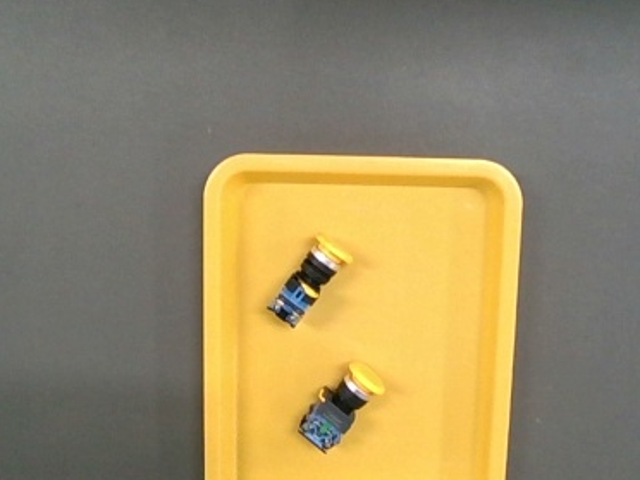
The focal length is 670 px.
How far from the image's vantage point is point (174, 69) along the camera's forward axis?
0.588 m

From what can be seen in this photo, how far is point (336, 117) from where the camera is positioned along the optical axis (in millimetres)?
586

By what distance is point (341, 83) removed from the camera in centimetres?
58.4

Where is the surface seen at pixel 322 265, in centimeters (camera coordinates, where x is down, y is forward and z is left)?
(2.2, 55.3, -0.2)

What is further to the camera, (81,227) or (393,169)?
(81,227)

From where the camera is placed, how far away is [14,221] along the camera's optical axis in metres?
0.603

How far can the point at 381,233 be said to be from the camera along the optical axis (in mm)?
587

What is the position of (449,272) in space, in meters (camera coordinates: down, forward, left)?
(0.029, 0.588, -0.114)

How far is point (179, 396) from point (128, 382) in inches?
1.96

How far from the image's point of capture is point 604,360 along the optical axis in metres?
0.590

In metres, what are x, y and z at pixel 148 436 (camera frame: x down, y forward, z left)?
(0.184, 0.612, 0.160)

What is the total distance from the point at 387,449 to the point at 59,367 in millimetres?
314

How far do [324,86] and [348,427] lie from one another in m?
0.296

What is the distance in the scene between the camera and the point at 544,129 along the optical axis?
0.579m

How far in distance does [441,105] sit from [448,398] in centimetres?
25.9

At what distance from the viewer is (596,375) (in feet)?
1.941

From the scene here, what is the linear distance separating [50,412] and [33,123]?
10.48 inches

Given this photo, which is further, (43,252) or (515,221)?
(43,252)

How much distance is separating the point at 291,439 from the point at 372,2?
1.286 ft

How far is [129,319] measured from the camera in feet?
1.984
